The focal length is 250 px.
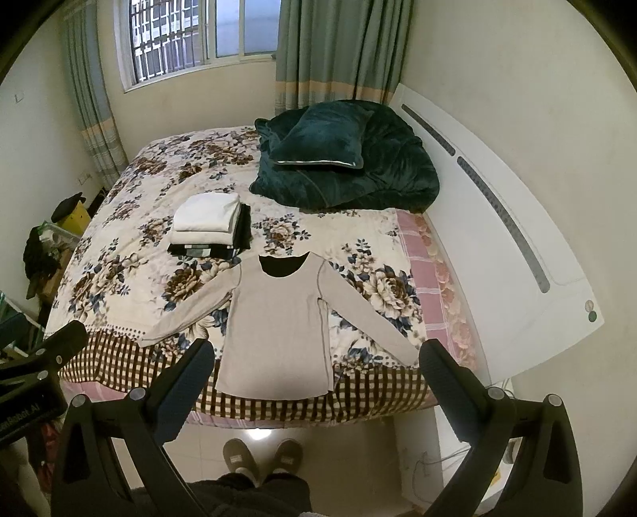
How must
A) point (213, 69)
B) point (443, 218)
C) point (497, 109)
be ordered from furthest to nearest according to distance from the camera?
point (213, 69), point (443, 218), point (497, 109)

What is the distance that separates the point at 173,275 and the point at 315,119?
0.96m

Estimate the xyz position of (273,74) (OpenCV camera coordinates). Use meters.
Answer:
(-0.313, -1.427, 1.369)

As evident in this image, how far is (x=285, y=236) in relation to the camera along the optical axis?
3.071 feet

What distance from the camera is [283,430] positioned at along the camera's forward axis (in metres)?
0.89

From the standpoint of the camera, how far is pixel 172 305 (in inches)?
28.11

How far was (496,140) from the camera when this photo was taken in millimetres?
653

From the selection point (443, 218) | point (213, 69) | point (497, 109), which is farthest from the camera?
point (213, 69)

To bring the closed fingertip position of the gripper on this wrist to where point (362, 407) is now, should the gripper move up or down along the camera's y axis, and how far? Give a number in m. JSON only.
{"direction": "down", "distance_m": 0.359}

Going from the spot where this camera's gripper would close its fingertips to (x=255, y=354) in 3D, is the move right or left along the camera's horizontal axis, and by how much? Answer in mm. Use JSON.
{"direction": "left", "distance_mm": 172}

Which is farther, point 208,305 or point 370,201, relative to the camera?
point 370,201

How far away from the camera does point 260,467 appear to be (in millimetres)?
768

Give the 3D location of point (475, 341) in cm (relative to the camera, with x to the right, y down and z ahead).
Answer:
(59.6, 28.0, 74.0)

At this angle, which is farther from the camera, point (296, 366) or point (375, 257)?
point (375, 257)

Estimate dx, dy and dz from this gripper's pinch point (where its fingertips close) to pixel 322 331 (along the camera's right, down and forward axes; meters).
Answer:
(0.020, 0.156, 0.581)

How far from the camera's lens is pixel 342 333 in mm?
715

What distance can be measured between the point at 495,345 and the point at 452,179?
73.1 cm

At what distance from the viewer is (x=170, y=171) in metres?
1.16

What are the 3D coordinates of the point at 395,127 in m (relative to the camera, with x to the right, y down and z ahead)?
(0.428, -0.746, 1.105)

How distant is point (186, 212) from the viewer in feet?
2.56

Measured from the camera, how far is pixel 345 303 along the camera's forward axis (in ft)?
2.54

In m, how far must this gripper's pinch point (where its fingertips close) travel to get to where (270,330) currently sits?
0.60

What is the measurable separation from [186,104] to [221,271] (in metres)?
1.62

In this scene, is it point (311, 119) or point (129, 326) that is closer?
point (129, 326)

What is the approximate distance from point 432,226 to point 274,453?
1.27 metres

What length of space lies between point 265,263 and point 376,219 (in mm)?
519

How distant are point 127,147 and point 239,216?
6.137ft
